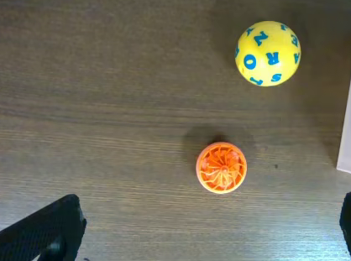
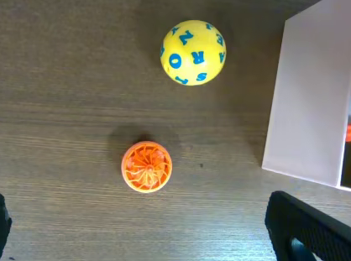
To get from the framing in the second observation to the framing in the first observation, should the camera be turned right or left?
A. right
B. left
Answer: B.
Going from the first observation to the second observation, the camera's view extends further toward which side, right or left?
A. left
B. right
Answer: B.
